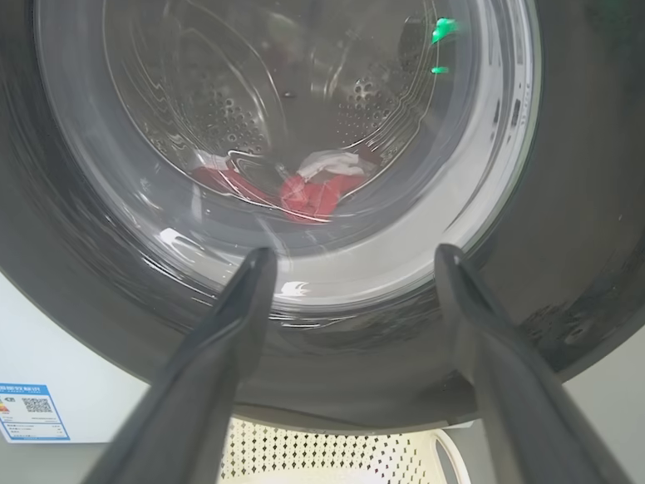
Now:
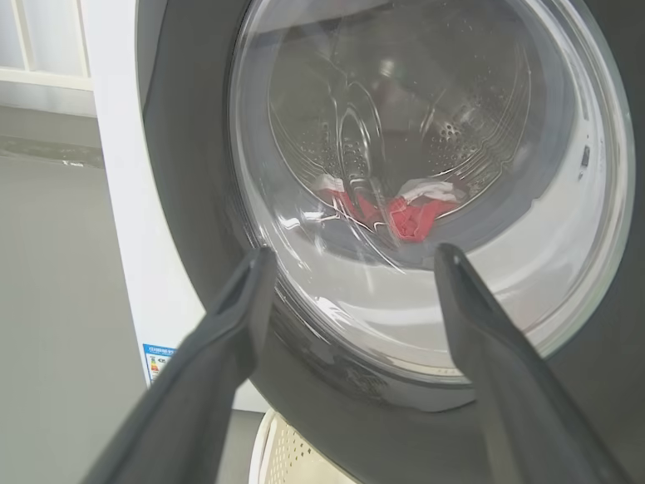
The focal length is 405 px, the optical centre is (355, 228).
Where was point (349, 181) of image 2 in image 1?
[234, 158]
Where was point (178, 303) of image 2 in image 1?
[14, 325]
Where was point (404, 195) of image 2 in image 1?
[301, 170]
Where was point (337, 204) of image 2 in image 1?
[222, 186]
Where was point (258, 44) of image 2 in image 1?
out of view
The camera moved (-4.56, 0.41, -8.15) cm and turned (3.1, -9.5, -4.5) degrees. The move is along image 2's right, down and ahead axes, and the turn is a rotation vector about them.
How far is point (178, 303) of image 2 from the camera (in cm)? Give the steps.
Match in image 1: (14, 325)
Lens distortion: too large to triangulate
Estimated depth ≈ 51.3 cm
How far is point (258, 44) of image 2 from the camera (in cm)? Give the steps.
Match in image 1: out of view, so can't triangulate
Estimated depth ≈ 38.2 cm
